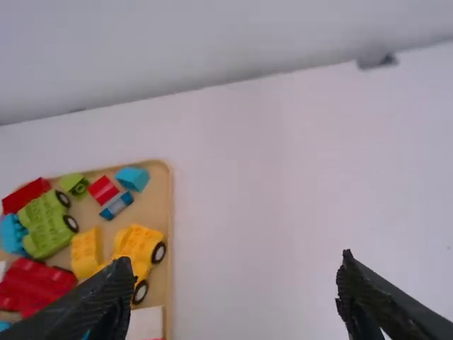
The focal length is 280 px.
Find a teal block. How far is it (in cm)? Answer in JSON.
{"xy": [134, 178], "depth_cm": 39.1}
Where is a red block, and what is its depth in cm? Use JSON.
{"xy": [102, 189], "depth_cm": 38.9}
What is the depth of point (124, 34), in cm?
43.9
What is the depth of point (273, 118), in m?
0.45
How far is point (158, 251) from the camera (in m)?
0.34
